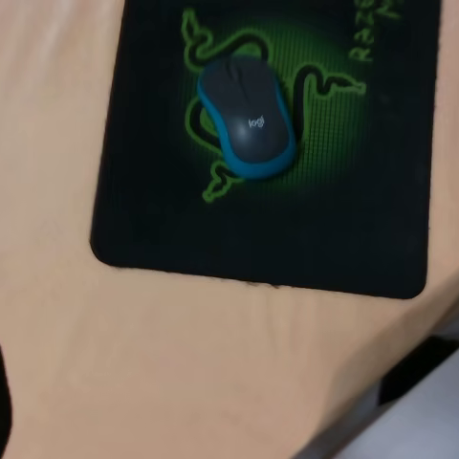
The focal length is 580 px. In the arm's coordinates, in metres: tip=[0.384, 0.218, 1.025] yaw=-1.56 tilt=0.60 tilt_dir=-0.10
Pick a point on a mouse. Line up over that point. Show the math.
Mouse: pixel (238, 90)
Spot straight below the gripper: (199, 355)
Gap right in the image ≈ 0.028 m
Gap up in the image ≈ 0.182 m
Image right, in the arm's axes = (cos(yaw), sin(yaw)) = (cos(-1.56), sin(-1.56)) = (0.011, -1.000)
Image up, in the arm's axes = (-sin(yaw), cos(yaw)) = (1.000, 0.011)
Move = gap right · image right + gap up · image up = 0.028 · (0.011, -1.000) + 0.182 · (1.000, 0.011) = (0.182, -0.026) m
Goal = tip + move = (0.384, 0.218) + (0.182, -0.026) = (0.566, 0.192) m
Length of the move = √(0.182² + (-0.026)²) = 0.184 m
Lined up already (within 0.02 m)? 0.184 ≥ 0.02, so no
